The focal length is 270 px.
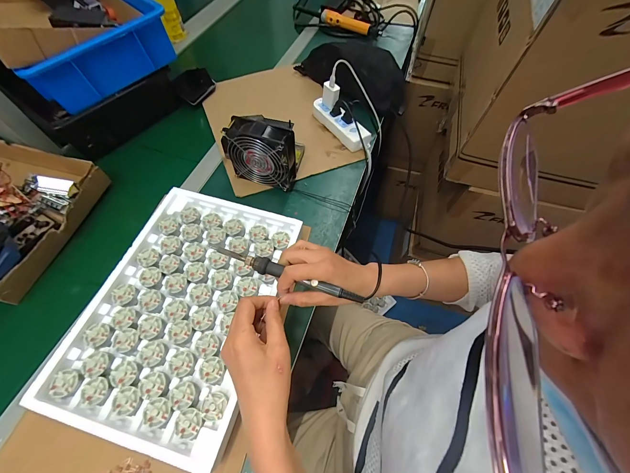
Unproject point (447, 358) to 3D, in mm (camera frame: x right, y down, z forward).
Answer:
(132, 122, 266)

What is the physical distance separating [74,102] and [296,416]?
2.527 ft

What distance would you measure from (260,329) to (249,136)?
30.8cm

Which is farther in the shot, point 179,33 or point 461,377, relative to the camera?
point 179,33

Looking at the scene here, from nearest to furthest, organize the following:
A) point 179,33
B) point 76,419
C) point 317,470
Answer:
point 76,419 → point 317,470 → point 179,33

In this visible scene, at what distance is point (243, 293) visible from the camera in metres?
0.40

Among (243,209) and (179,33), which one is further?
(179,33)

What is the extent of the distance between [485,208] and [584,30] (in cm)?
34.7

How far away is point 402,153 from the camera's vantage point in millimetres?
1034

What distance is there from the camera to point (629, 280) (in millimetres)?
56

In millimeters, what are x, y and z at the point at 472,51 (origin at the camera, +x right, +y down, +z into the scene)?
(404, -474, 686)

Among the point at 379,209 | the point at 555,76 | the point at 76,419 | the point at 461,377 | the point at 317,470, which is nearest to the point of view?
the point at 461,377

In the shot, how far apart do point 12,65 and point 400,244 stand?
40.50 inches

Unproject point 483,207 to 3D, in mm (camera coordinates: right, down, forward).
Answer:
(382, -66, 604)

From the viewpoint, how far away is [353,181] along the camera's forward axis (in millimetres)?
565

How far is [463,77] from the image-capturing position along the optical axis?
69.2 centimetres

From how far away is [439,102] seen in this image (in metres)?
0.82

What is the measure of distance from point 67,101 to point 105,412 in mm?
538

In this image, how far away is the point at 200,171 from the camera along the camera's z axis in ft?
1.96

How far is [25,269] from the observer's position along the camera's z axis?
420 mm

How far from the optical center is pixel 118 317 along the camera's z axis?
0.38 meters

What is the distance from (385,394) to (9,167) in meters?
0.83

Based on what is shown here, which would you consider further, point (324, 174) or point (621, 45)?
point (324, 174)
